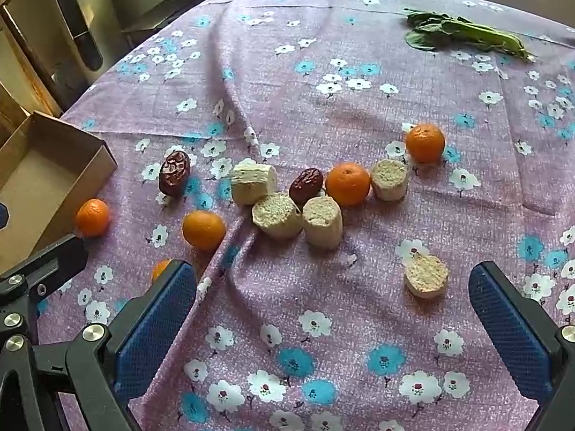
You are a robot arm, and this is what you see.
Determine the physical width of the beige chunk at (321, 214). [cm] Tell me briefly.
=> Roughly 2.6 centimetres.
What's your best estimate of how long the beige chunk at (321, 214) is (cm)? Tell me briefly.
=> around 3.7 centimetres
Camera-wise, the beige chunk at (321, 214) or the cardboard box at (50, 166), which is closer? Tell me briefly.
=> The beige chunk, I think.
